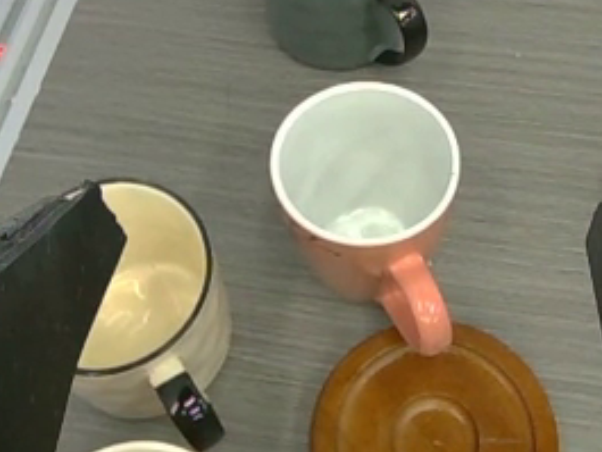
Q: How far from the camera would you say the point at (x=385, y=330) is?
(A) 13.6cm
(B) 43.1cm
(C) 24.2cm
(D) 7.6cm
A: B
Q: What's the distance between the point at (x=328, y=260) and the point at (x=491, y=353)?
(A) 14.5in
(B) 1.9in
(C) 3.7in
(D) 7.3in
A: C
